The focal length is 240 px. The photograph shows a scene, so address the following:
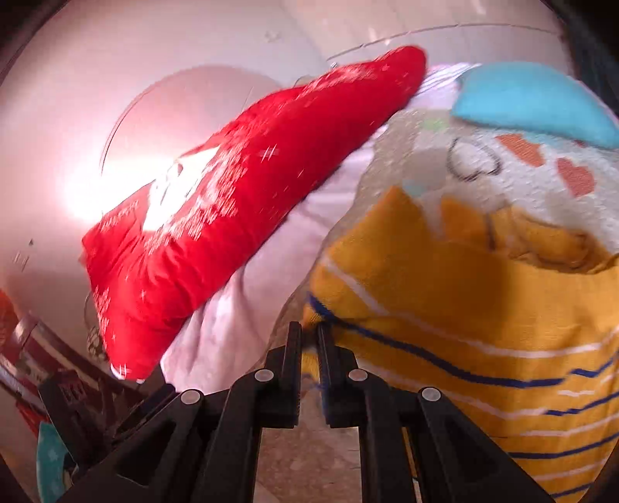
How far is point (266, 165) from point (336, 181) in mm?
162

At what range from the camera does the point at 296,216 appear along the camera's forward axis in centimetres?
48.1

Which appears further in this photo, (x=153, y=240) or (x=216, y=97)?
(x=216, y=97)

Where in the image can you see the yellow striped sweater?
(483, 329)

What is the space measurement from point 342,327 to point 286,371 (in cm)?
5.3

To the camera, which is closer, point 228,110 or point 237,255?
point 237,255

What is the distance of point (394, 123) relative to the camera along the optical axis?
1.655 ft

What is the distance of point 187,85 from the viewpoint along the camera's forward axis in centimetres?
92.9

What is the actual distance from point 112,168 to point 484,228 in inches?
52.95

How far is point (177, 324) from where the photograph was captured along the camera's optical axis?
438 mm

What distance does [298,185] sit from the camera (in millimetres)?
463

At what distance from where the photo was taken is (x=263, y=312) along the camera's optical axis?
0.374 metres

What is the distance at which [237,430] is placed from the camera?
0.176ft

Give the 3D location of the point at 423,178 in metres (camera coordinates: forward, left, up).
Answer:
(0.351, -0.200, 0.150)

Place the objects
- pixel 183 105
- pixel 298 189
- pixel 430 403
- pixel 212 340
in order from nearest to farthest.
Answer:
1. pixel 430 403
2. pixel 212 340
3. pixel 298 189
4. pixel 183 105

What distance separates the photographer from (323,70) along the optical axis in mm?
1626

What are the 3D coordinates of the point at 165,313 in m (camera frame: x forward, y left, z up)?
(0.394, 0.270, -0.091)

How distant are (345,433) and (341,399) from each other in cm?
17.7
